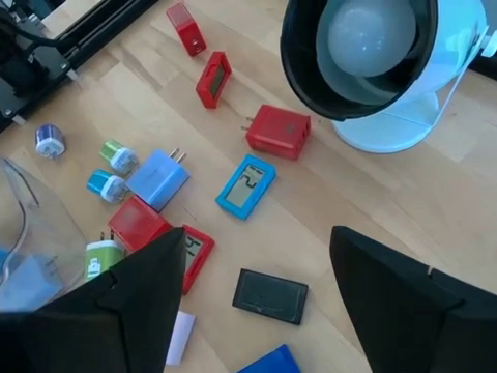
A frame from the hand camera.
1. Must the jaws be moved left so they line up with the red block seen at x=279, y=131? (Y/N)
N
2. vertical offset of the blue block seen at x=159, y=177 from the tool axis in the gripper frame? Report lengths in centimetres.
6.6 down
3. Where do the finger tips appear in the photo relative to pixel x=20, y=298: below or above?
above
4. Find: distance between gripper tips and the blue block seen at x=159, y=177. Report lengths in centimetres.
27.6
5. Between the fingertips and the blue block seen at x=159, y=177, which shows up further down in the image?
the fingertips
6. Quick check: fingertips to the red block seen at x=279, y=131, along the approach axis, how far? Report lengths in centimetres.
25.4
